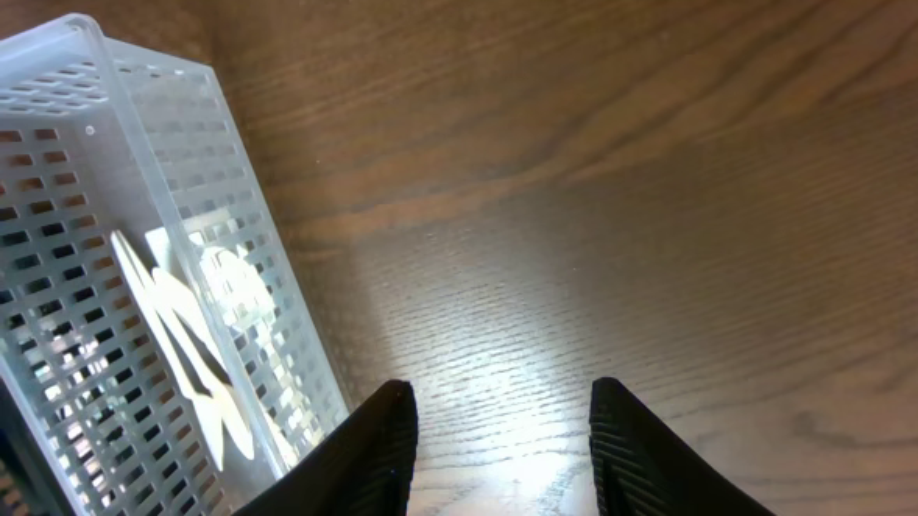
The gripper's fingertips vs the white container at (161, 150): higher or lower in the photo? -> lower
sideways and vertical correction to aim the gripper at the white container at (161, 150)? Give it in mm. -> 147 to the left; 13 up
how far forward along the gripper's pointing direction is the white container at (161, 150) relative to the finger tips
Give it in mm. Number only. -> 143
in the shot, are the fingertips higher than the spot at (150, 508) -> yes
